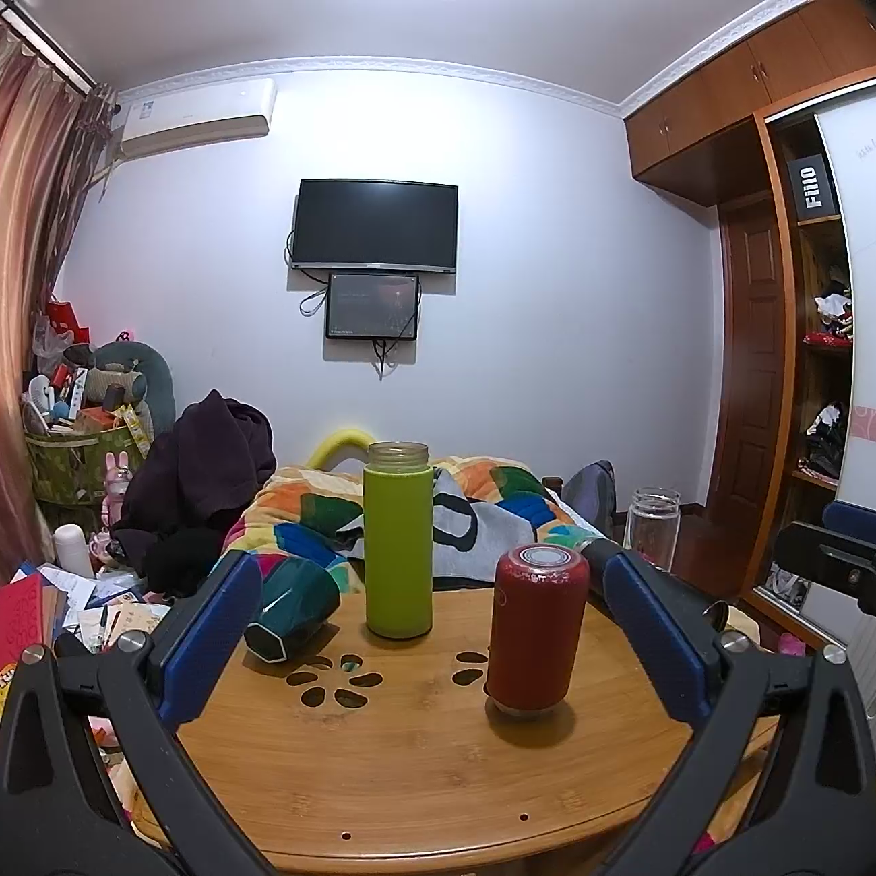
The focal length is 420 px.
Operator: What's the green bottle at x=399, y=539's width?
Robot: 6.1 cm
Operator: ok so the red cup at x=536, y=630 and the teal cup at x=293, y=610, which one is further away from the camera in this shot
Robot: The teal cup
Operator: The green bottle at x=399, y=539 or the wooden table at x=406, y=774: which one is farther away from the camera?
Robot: The green bottle
